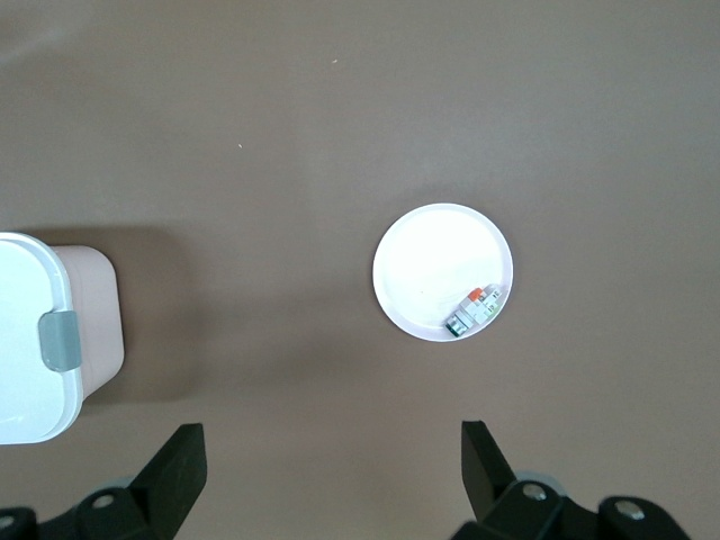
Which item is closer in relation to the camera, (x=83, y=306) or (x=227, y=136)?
(x=83, y=306)

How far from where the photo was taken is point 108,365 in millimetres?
577

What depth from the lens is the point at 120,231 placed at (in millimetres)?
607

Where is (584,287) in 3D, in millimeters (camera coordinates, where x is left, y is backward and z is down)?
(-301, -587, 21)

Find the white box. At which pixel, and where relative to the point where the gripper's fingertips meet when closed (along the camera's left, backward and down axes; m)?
(26, 338), offset (0.353, -0.303, 0.012)

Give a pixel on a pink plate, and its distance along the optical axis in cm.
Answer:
[428,258], 59.0 cm

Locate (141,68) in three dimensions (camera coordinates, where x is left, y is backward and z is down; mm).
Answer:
(297, -578, -273)

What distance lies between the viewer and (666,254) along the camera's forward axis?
57.6 centimetres

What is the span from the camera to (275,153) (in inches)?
22.98

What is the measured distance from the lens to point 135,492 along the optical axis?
113 millimetres

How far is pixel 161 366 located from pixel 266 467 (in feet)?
0.701

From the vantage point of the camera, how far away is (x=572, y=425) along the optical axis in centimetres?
61.1

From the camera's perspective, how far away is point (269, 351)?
24.35 inches

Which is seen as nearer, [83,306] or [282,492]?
[83,306]

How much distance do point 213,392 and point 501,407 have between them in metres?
0.413

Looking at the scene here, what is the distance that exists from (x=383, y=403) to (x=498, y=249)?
10.58 inches

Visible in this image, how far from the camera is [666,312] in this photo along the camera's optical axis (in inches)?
23.04

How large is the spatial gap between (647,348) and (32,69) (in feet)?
3.023

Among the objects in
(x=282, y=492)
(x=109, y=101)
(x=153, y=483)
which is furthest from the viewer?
(x=282, y=492)
